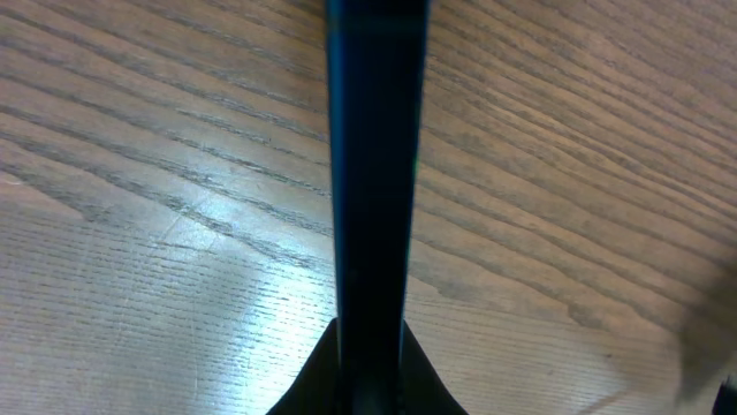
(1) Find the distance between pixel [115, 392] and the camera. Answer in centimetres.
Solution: It's about 18.3 cm away.
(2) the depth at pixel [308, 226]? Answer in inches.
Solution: 6.6 in or so.
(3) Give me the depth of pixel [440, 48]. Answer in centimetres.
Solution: About 14.7 cm.
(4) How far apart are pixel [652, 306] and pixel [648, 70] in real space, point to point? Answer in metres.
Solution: My estimate is 0.138 m.
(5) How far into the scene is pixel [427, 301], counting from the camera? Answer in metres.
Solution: Pixel [427, 301] sits about 0.192 m away.
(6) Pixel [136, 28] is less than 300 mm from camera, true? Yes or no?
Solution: yes
